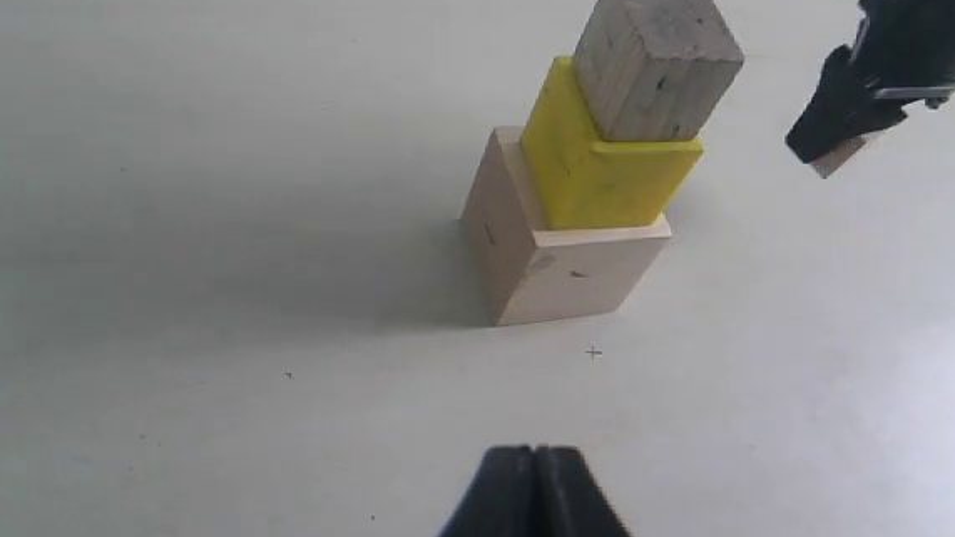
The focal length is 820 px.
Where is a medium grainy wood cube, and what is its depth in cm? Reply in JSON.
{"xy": [659, 57], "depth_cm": 33.3}
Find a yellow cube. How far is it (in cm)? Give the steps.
Pixel: (596, 183)
Edge pixels: (529, 123), (665, 208)
Apparent size = sqrt((665 - 529)^2 + (208 - 123)^2) = 160 px
Real size ≈ 8.1 cm
Distance from the camera = focal length * real size / apparent size = 820 * 8.1 / 160 = 41.5 cm
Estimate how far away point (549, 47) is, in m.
0.612
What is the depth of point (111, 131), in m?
0.461
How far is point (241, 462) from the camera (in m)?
0.381
